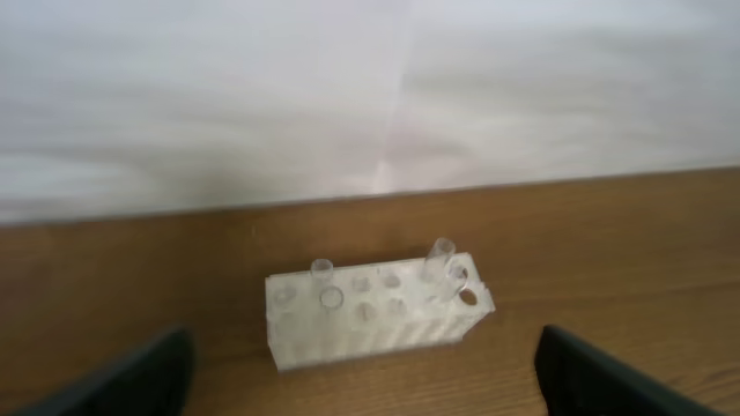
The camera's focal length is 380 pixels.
The range from the camera to the rack is 11.7 inches.
The object referred to as the rack is roughly 7.2 inches long.
